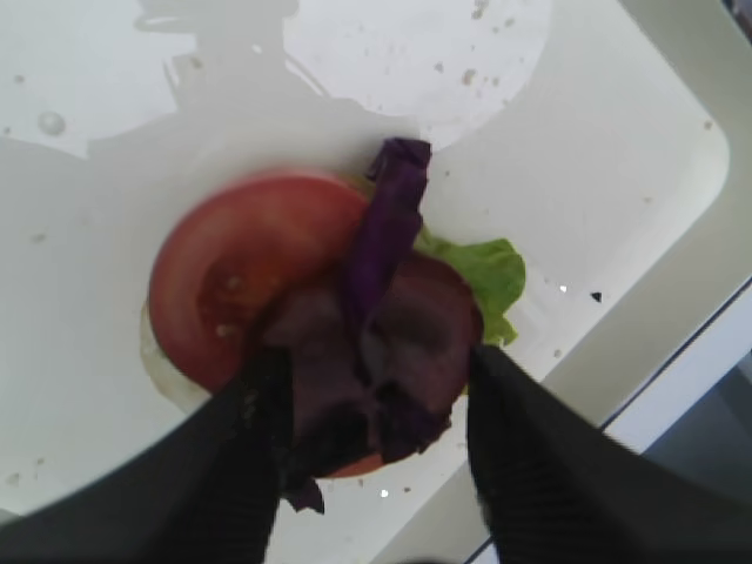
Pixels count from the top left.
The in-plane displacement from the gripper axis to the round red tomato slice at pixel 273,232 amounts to 1.0 inches to the left and 1.1 inches up.
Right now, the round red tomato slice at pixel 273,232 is 1.7 inches from the gripper tips.
